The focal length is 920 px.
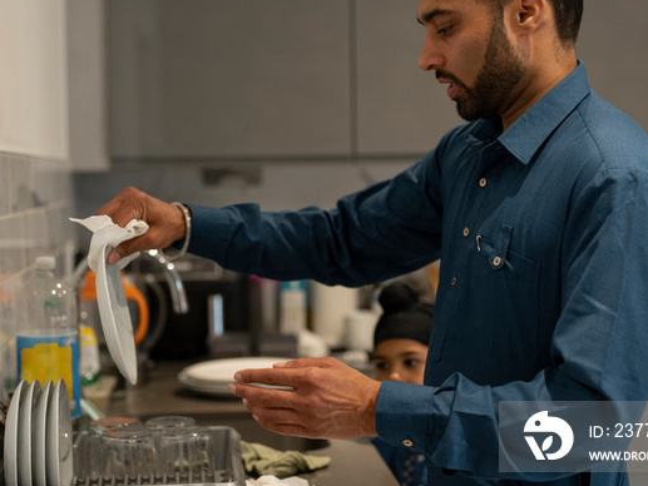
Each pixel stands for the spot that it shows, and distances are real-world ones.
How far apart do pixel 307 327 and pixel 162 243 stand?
1.42 metres

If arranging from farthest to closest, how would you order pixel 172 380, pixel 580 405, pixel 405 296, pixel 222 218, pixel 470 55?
1. pixel 172 380
2. pixel 405 296
3. pixel 222 218
4. pixel 470 55
5. pixel 580 405

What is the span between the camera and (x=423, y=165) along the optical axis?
5.00 ft

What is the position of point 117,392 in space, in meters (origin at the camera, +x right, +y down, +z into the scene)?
(-0.49, 0.35, 2.15)

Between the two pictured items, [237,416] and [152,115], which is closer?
[237,416]

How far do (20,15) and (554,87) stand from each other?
1.02 meters

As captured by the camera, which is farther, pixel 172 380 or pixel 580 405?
pixel 172 380

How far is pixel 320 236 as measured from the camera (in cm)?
158

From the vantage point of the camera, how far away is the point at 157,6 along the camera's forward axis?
2.42m

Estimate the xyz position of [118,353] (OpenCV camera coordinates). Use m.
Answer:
(-0.27, 0.14, 1.18)

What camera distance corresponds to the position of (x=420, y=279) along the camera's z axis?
79.3 inches

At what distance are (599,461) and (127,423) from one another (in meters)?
0.71

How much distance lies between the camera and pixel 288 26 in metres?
2.47

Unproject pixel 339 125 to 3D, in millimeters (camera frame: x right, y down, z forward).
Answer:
(41, -322, 2507)

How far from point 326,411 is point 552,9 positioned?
59 centimetres

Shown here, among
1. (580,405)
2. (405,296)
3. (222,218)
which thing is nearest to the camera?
(580,405)

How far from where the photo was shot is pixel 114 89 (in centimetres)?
242

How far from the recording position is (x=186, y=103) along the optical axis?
2.45 metres

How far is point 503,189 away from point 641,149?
187mm

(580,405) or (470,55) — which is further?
(470,55)

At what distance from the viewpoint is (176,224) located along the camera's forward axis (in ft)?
4.77

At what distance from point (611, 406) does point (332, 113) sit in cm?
166

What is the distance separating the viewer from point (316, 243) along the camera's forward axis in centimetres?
158
